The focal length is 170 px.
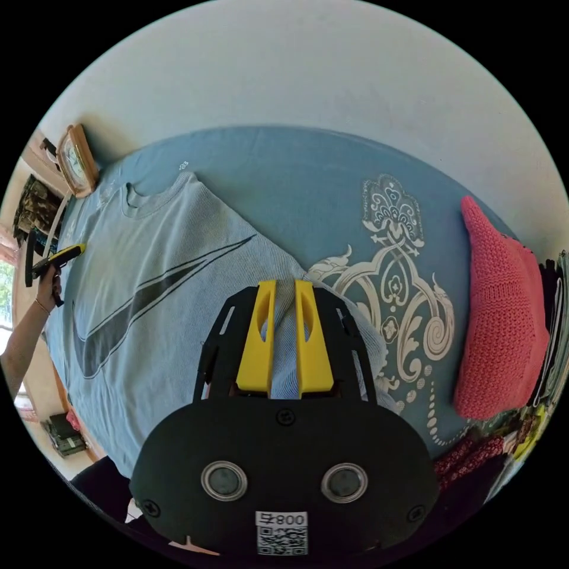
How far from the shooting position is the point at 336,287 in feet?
0.695

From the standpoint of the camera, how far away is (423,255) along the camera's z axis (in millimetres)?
208

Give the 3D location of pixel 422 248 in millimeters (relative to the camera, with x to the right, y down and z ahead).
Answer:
(220, -66, 210)

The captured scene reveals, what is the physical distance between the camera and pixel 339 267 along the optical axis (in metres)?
0.215

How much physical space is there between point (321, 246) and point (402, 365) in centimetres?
20.7

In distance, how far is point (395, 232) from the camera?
0.217 m

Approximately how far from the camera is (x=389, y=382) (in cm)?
18.6

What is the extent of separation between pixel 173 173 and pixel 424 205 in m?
0.527

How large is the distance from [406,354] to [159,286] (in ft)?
1.288

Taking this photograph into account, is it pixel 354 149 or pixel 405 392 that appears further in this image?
pixel 354 149

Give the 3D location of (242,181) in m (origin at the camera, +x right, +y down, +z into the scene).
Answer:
(-0.077, -0.186, 0.248)

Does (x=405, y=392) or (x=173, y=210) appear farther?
(x=173, y=210)

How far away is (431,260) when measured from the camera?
20.6cm

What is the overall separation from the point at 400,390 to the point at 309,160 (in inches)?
16.04

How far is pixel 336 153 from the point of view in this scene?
24.8 centimetres

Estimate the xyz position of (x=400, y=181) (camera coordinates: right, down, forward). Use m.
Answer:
(0.216, -0.205, 0.232)

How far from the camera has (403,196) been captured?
0.226 metres

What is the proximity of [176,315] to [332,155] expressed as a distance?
39.0 cm

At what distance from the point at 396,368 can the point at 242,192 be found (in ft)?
1.183

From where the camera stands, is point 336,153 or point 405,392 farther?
point 336,153

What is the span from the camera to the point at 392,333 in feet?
0.644
